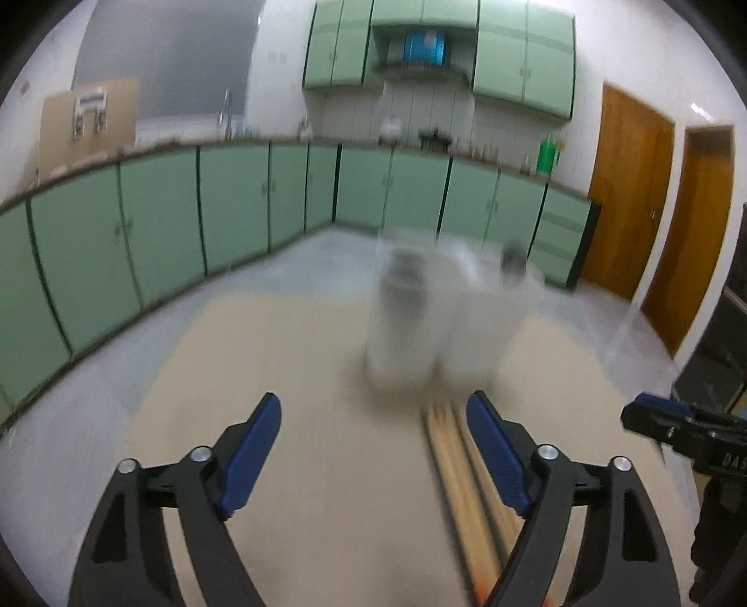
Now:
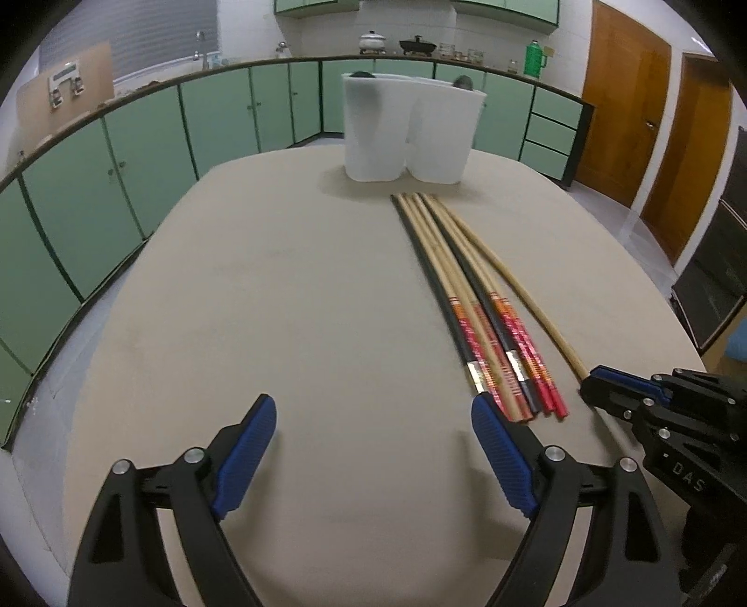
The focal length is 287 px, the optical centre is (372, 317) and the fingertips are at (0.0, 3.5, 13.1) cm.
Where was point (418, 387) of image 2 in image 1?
out of view
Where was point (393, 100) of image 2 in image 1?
[434, 310]
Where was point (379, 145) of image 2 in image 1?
[411, 355]
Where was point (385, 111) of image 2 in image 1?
[423, 321]
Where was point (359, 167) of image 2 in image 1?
[386, 373]
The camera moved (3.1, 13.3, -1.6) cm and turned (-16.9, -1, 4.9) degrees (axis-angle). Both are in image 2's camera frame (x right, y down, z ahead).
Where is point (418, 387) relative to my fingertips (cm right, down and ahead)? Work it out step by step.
Match in image 1: out of view, so can't triangulate
Depth by eye ≈ 14.3 cm
Right of the camera ≈ 2.4 cm
Down from the camera ≈ 3.6 cm
From the fingertips = (right, down, depth) − fingertips = (2.4, 3.6, 14.3) − (0.0, 3.5, 13.1) = (2.4, 0.1, 1.2) cm
Between the fingers? maybe
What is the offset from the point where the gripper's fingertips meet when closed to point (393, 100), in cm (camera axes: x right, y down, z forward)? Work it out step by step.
Match in image 1: (434, 310)
Lens distortion: too large to triangulate
Depth by eye ≈ 21.4 cm
Right of the camera ≈ 2.0 cm
Down from the camera ≈ -20.7 cm
From the fingertips = (right, down, depth) − fingertips = (2.0, -20.7, 21.4) − (0.0, 3.5, 13.1) = (2.0, -24.2, 8.3) cm
Between the fingers? no
